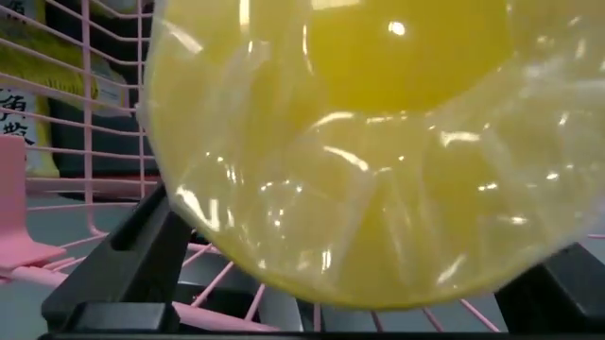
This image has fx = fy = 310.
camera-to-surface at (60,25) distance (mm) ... 383
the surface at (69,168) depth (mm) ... 392
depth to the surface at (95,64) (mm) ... 373
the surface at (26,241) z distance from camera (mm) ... 184
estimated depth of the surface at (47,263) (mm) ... 177
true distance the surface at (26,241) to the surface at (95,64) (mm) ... 268
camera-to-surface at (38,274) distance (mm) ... 162
